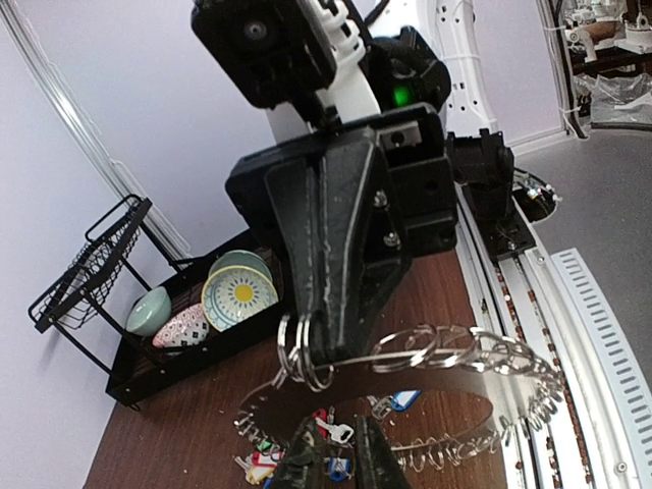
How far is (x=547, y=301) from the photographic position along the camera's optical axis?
351mm

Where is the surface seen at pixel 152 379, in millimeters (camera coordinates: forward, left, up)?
(487, 304, -207)

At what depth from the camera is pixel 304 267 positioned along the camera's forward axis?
0.350 feet

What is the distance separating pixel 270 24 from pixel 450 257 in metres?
0.444

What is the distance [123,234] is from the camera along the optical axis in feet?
1.527

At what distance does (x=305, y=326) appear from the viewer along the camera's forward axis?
0.096 metres

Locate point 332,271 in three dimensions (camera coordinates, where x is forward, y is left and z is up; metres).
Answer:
(0.102, 0.001, -0.005)

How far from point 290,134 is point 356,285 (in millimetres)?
87

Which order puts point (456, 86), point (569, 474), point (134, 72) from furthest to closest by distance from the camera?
point (134, 72) → point (456, 86) → point (569, 474)

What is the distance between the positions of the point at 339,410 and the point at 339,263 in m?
0.328

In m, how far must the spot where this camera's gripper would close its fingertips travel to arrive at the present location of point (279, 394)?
0.021

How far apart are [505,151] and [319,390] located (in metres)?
0.411

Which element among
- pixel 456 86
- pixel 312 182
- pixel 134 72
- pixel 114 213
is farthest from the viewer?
pixel 114 213

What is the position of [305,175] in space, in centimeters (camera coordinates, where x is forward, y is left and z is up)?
(12.6, 1.2, 3.0)

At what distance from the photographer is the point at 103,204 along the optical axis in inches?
27.94

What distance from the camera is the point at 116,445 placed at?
47.6cm

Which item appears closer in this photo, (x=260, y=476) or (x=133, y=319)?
(x=260, y=476)

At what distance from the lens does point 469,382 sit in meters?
0.093

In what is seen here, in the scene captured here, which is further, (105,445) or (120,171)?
(120,171)

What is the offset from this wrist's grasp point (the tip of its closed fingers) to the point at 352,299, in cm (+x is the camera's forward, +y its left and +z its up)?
(0.7, -0.4, 3.9)

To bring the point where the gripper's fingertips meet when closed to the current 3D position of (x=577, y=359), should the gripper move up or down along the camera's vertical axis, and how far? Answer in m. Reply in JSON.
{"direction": "down", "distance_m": 0.056}

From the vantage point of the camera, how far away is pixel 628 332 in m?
0.266

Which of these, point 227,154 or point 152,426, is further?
point 227,154

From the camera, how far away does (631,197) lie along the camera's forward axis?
0.377 m

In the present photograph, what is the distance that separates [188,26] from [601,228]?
2.577 feet

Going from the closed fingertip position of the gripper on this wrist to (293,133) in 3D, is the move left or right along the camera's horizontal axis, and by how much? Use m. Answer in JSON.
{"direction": "left", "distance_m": 0.021}

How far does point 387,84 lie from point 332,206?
15.6 centimetres
